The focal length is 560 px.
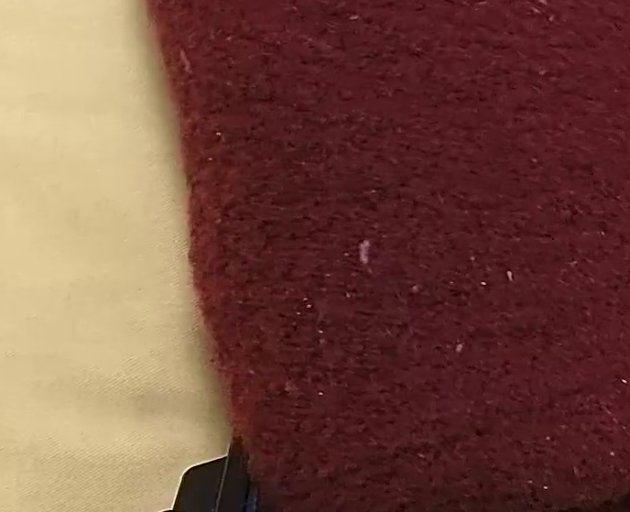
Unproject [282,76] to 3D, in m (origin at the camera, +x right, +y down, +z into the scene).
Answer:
(-0.007, -0.039, 0.120)

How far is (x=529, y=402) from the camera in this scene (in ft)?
0.34

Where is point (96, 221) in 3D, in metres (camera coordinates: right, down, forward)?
(-0.053, -0.009, 0.130)

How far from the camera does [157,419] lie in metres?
0.12

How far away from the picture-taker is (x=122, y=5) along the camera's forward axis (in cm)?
15.4

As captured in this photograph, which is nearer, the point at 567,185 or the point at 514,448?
the point at 514,448

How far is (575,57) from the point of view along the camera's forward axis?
132mm

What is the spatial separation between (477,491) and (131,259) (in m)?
0.09

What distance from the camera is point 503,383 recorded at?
4.11 inches

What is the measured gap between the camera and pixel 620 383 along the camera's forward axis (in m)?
0.11

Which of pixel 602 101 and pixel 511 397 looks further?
pixel 602 101

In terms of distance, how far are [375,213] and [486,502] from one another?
6.0cm

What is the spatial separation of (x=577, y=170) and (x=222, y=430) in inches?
3.96

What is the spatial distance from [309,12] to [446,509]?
10.9 cm

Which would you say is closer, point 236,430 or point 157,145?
point 236,430

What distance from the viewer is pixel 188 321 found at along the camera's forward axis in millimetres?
124

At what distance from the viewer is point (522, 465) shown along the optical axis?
0.309 feet
